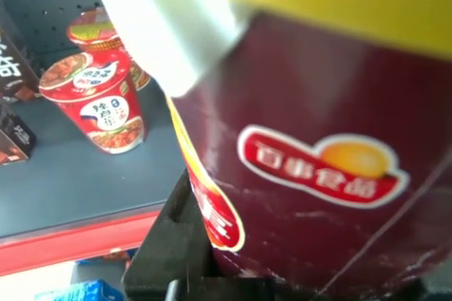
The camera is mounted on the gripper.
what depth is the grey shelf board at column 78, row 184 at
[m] ~0.371 m
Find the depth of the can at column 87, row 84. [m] ~0.330 m
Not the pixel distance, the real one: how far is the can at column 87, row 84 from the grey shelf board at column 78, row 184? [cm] ~12.4 cm
